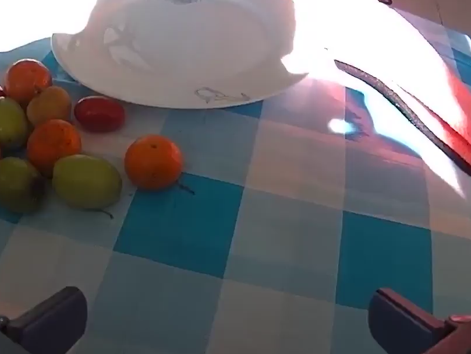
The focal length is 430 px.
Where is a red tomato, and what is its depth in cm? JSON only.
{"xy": [95, 112], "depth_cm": 24.3}
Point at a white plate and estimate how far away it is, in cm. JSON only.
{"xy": [167, 38], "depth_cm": 31.3}
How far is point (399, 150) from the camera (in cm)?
27.2
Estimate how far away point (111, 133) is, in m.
0.251
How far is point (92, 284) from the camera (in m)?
0.196
